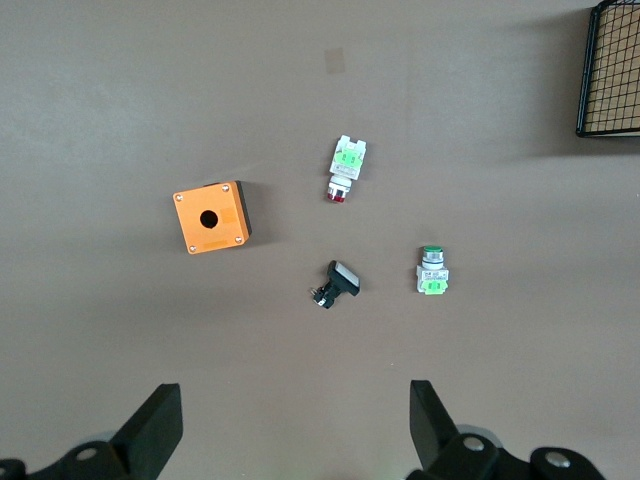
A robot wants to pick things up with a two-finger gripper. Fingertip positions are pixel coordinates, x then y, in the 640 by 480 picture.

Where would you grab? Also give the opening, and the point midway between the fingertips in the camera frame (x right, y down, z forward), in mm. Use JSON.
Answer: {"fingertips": [[178, 188], [247, 197]], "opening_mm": 89, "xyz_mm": [-139, -65, 490]}

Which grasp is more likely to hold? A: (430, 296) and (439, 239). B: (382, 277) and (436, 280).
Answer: A

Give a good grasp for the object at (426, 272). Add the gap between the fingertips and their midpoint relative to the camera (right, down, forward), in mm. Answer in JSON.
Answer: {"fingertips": [[410, 267], [451, 269]], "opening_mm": 59, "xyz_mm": [151, 34, 544]}

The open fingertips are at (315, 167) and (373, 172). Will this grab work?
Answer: Yes

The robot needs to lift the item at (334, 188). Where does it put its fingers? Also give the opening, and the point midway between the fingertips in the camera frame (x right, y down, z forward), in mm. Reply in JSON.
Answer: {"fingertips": [[322, 163], [363, 176]], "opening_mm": 57, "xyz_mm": [27, -98, 511]}

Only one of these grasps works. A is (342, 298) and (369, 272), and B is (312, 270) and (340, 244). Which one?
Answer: A

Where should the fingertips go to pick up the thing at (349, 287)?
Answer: [[333, 288], [353, 264]]

